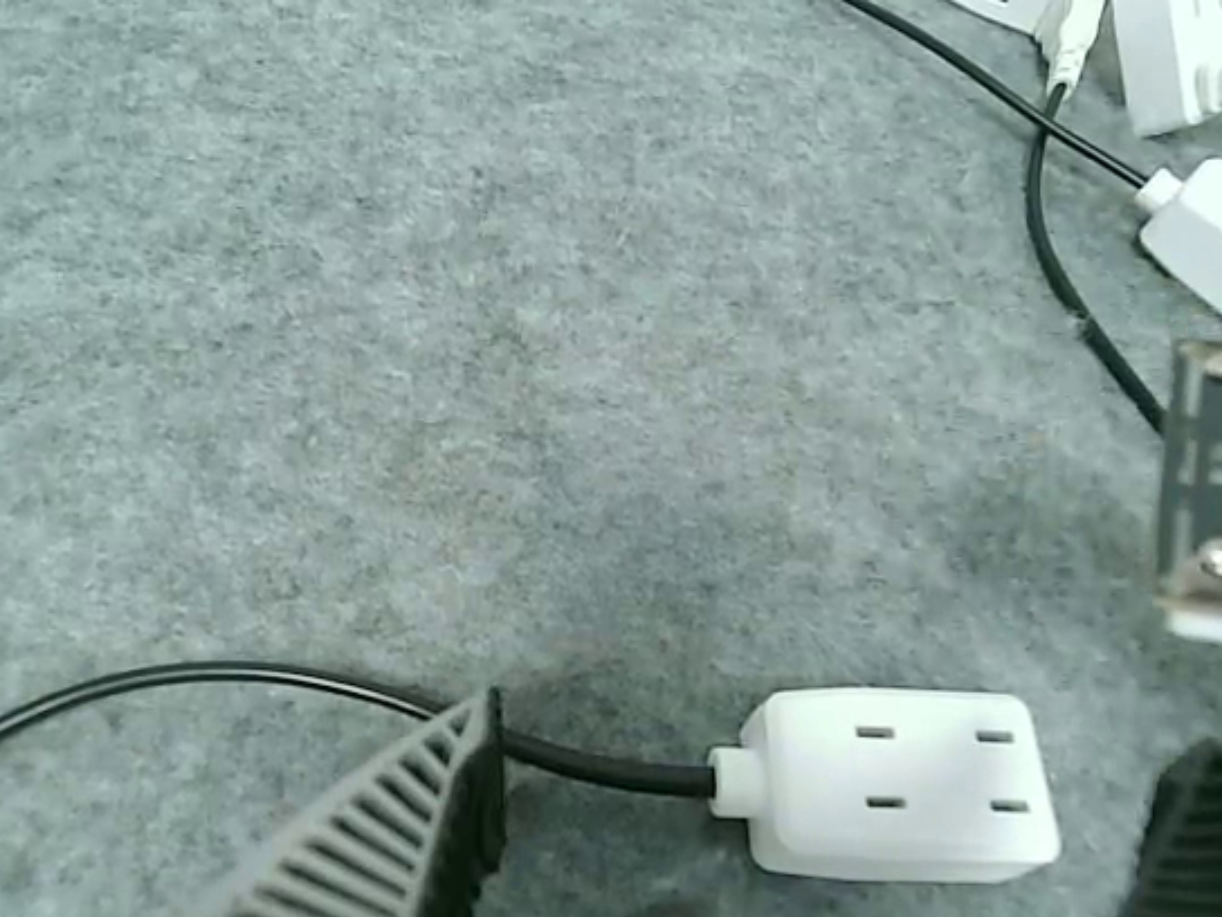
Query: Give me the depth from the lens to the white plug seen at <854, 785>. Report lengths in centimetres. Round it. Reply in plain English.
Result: From where the picture was taken, the white plug seen at <854, 785> is about 17 cm away.
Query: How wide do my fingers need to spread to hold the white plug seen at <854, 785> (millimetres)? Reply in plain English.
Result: Measured across, the white plug seen at <854, 785> comes to 31 mm.
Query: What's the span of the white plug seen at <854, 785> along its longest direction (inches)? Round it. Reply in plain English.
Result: A ruler laid along the white plug seen at <854, 785> would read about 2 in.
